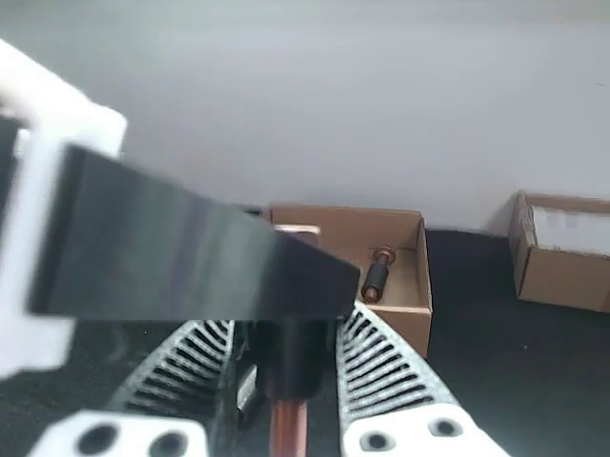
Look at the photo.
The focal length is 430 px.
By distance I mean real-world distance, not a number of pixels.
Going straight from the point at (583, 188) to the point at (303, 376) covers 16.0 inches.
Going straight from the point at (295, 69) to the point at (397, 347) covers 15.4 inches.
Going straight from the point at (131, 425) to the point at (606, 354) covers 13.8 inches.
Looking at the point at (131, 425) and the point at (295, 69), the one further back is the point at (295, 69).
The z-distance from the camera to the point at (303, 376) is 4.4 inches.
